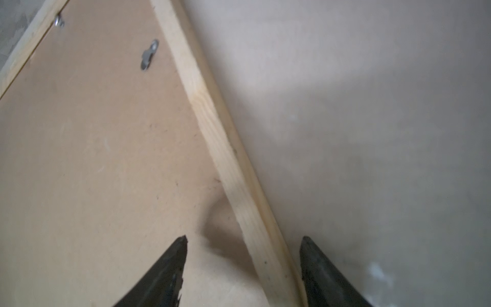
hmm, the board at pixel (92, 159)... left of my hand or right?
left
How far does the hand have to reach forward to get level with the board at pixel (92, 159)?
7.8 cm
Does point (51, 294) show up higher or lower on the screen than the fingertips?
lower
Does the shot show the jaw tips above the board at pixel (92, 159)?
no
